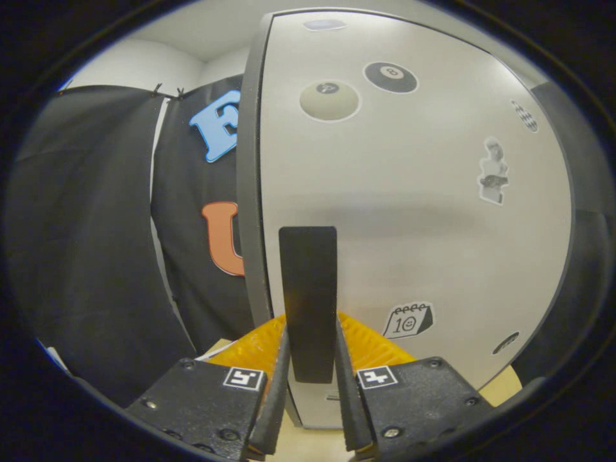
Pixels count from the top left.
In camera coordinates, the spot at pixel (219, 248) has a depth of 64.1 cm.
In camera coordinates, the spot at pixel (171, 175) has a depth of 65.0 cm.
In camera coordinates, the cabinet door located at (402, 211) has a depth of 13.9 cm.
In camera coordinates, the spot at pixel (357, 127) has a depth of 13.9 cm.
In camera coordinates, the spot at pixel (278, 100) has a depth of 14.8 cm.
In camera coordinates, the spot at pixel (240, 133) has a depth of 15.7 cm.
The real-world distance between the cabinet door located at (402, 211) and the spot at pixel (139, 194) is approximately 89.0 cm.
